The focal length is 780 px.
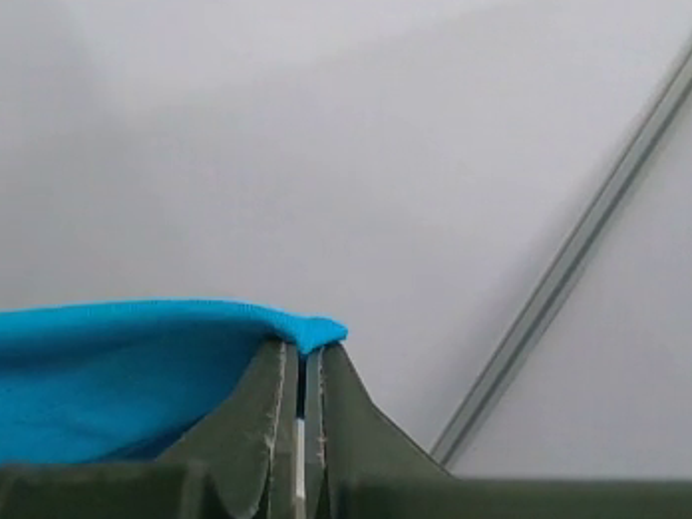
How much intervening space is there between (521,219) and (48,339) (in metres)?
0.87

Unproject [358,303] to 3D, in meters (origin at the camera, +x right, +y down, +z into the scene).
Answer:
(0.016, 0.056, 1.010)

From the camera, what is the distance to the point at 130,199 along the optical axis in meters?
0.97

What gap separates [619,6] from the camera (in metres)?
0.87

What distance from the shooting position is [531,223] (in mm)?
963

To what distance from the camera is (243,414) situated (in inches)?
3.90

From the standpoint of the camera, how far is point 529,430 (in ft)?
3.00

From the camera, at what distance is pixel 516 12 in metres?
0.88

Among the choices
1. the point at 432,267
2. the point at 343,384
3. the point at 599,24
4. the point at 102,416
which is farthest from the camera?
the point at 432,267

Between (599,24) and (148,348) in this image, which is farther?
(599,24)

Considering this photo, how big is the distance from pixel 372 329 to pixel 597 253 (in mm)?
295

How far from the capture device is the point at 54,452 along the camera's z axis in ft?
0.44

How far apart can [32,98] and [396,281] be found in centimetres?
50.3

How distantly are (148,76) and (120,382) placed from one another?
834 mm

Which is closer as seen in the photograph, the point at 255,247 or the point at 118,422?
the point at 118,422

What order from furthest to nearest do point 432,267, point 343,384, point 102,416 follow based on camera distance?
point 432,267 > point 102,416 > point 343,384

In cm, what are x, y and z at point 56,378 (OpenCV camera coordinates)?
(-5.3, 2.2, 14.1)

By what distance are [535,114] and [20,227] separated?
2.163ft

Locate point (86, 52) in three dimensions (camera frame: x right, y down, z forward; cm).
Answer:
(-30.8, -24.6, 91.0)

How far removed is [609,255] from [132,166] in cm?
58.1

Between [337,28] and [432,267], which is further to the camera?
[432,267]

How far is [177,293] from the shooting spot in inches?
40.00

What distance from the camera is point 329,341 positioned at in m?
0.14
